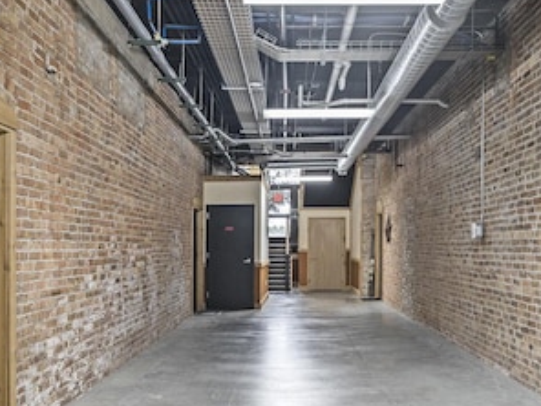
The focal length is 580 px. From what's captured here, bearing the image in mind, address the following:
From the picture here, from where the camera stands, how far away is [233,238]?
37.4ft

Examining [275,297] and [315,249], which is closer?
[275,297]

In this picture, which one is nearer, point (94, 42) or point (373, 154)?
point (94, 42)

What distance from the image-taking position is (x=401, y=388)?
4.79 metres

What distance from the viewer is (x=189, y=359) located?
6.23 meters

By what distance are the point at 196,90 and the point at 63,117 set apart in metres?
4.95

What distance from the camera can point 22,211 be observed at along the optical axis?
3.80m

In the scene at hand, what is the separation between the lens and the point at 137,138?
6.59m

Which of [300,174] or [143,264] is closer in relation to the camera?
[143,264]

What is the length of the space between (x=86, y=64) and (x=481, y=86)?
4.09 m

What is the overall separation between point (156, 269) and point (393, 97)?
12.1 feet

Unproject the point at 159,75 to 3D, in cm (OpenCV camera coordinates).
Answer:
(-132, -151, 721)

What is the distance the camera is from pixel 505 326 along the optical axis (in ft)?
17.7

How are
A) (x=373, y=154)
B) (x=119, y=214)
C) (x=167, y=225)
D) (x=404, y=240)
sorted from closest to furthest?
(x=119, y=214), (x=167, y=225), (x=404, y=240), (x=373, y=154)

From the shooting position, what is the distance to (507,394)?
4577mm

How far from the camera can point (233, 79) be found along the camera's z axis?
6.91 meters

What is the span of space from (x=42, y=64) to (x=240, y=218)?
739 cm

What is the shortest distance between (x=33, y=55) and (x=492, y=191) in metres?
4.46

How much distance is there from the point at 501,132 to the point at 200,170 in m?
6.33

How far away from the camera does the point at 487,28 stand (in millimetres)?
5976

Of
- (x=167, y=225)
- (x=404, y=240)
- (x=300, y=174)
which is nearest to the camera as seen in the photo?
(x=167, y=225)

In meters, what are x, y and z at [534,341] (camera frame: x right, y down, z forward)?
(2.23, 1.17, 4.71)

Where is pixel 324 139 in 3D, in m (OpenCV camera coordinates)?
(0.97, -1.09, 10.33)
